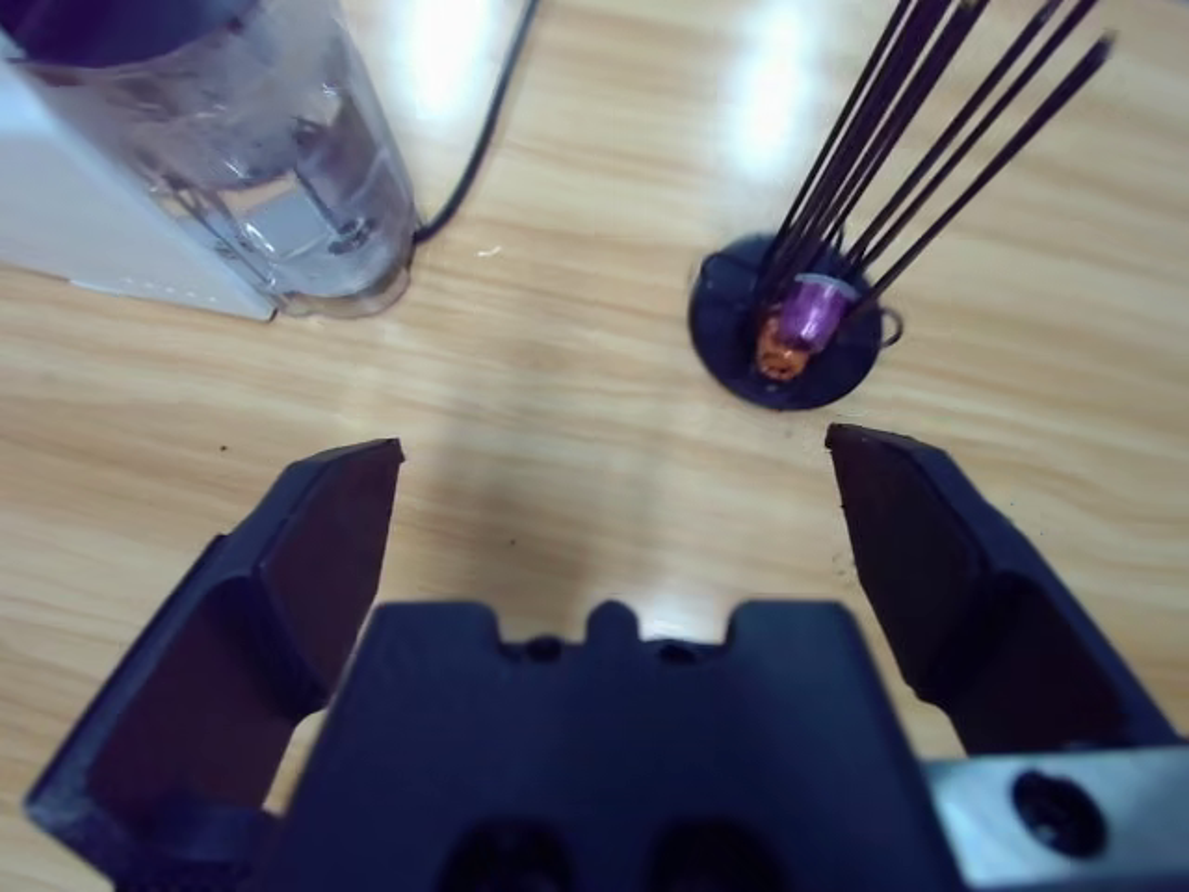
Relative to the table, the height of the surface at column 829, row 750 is 246 mm.
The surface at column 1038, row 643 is 226 mm above the table.
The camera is 294 mm above the table.
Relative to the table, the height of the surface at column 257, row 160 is 118 mm.
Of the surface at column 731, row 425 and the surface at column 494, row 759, the surface at column 494, row 759 is higher.
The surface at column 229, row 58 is 158 mm above the table.
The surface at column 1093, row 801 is 247 mm above the table.
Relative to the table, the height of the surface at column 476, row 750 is 243 mm.
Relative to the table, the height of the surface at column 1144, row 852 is 250 mm.
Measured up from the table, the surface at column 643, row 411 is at 0 mm.
